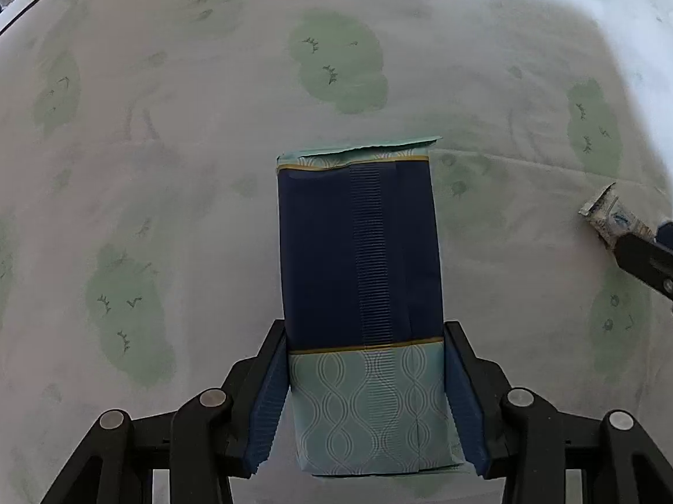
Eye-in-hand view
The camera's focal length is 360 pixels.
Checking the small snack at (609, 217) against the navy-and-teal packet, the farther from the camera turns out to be the small snack.
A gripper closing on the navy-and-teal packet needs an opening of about 49 millimeters.
